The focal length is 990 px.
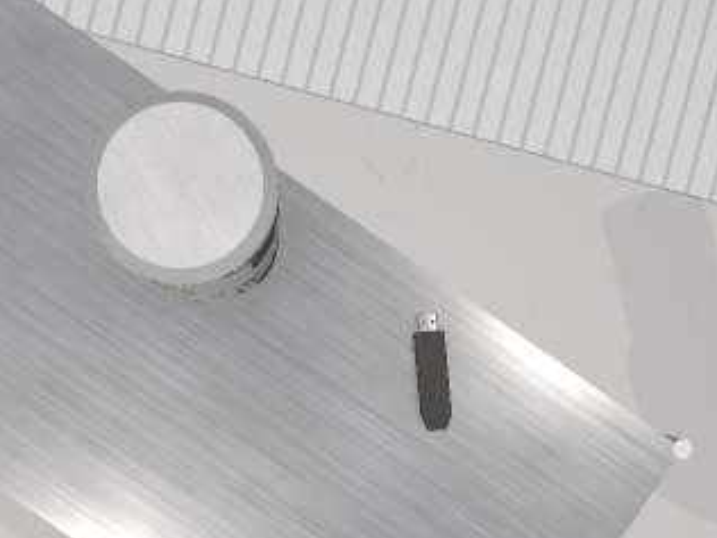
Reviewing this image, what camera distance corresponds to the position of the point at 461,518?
1.320ft

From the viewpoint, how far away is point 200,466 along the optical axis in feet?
1.298

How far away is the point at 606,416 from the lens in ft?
1.346

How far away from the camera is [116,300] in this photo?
39.8 centimetres

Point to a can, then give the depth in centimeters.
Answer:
(187, 196), 27.0 centimeters

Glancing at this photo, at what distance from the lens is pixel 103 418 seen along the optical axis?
39.4cm
